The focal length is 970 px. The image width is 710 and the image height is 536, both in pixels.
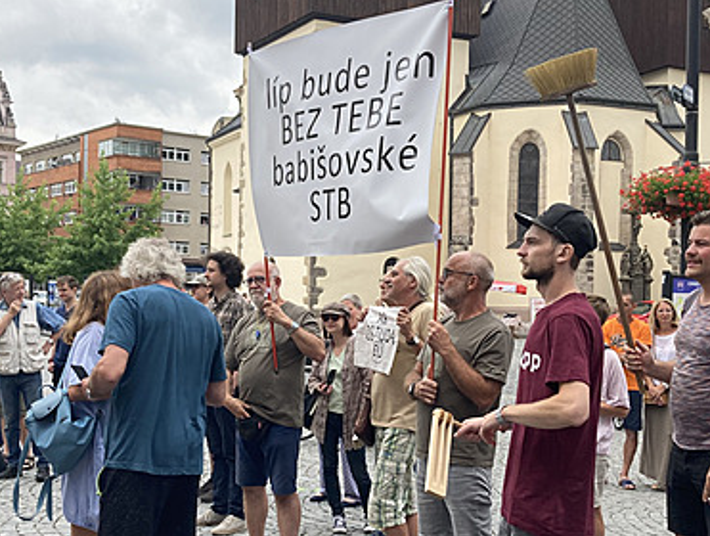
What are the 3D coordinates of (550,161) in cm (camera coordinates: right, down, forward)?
(713, -387, 3605)

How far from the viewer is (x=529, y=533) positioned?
11.8 feet

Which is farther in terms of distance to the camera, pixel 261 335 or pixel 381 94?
pixel 261 335

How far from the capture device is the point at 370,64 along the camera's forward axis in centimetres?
531

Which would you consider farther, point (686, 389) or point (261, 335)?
point (261, 335)

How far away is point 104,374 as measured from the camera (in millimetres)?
3840

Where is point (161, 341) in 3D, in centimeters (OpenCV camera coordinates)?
(-81, 31, 402)

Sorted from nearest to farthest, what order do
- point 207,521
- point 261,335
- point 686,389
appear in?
point 686,389 < point 261,335 < point 207,521

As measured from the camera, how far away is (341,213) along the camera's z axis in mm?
5282

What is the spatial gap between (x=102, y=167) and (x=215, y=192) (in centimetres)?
621

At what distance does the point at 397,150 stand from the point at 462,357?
46.7 inches

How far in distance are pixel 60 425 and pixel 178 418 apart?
2.40 ft

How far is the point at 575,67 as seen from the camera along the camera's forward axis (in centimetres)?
390

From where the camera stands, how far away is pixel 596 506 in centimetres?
613

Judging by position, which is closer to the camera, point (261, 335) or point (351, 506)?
point (261, 335)

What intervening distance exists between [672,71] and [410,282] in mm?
37887

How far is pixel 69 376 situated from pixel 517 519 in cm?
235

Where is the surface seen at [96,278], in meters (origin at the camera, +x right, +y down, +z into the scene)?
(-1.34, 0.05, 4.96)

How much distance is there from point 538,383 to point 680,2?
39341 mm

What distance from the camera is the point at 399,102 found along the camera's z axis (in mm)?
5128

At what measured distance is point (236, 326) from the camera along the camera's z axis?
7046 millimetres

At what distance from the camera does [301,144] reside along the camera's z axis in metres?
5.63

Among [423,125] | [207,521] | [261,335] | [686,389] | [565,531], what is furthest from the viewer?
[207,521]
